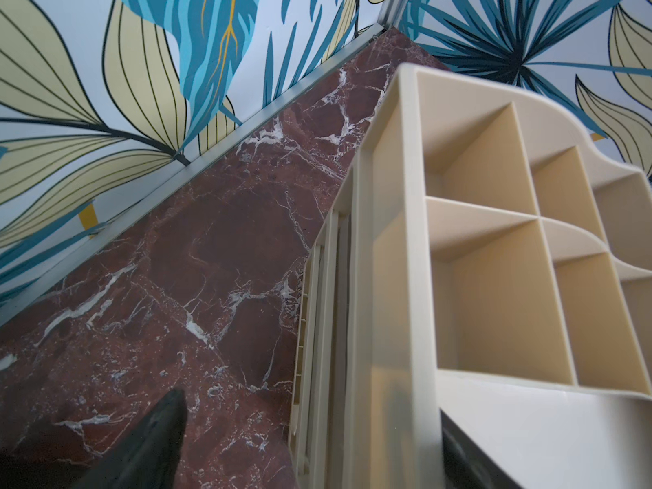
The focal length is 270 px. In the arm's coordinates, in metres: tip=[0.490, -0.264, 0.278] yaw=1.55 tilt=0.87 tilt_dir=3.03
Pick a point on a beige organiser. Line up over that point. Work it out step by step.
Beige organiser: at (402, 296)
Going straight down, the gripper lands at: (268, 375)
Gap right in the picture ≈ 0.031 m
Gap up in the picture ≈ 0.029 m
Picture right, in the arm's axes = (cos(yaw), sin(yaw)) = (cos(1.55), sin(1.55)) = (0.021, 1.000)
Picture up, in the arm's axes = (-sin(yaw), cos(yaw)) = (-1.000, 0.021)
Move = gap right × picture right + gap up × picture up = 0.031 × (0.021, 1.000) + 0.029 × (-1.000, 0.021) = (-0.028, 0.032) m
Goal = tip + move = (0.490, -0.264) + (-0.028, 0.032) = (0.462, -0.232) m
Distance to move = √((-0.028)² + 0.032²) = 0.043 m
Already lined up (within 0.02 m)? 0.043 ≥ 0.02, so no
